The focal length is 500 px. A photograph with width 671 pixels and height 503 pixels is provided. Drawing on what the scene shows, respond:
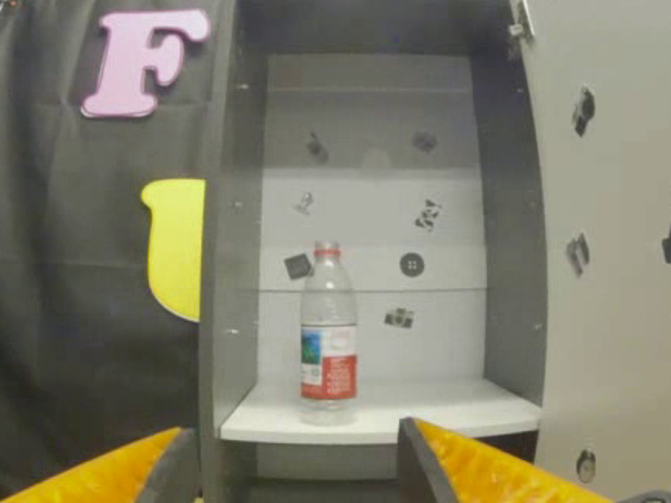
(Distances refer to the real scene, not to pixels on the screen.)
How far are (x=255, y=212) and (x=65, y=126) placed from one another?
587 millimetres

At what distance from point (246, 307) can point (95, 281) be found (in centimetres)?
41.6

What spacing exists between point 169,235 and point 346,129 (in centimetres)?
38.4

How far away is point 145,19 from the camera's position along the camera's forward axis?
39.56 inches

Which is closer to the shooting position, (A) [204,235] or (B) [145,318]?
(A) [204,235]

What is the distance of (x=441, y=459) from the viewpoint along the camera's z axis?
12.7cm

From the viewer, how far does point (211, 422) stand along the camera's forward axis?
17.71 inches

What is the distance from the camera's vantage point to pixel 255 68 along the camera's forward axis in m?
0.647

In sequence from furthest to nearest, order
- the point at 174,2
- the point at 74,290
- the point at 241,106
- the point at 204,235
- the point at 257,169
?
the point at 174,2
the point at 74,290
the point at 257,169
the point at 241,106
the point at 204,235

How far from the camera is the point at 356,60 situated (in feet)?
2.557

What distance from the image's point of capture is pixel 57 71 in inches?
37.55

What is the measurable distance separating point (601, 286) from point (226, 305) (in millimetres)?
362

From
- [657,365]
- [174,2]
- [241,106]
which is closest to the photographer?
[657,365]

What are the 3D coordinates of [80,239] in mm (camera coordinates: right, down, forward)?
(-495, -12, 868)

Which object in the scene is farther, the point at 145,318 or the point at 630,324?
the point at 145,318

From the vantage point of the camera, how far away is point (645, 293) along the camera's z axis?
0.298 meters

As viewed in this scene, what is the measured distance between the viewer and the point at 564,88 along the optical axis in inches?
16.08

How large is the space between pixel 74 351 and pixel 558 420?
0.814 m

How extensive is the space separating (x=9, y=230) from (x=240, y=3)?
708 millimetres

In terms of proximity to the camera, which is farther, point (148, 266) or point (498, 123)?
point (148, 266)

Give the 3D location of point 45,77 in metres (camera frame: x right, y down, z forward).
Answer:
(-0.690, -0.450, 0.946)

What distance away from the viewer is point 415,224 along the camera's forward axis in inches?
28.98

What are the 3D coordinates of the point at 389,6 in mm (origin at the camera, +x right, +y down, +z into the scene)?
(78, -366, 575)
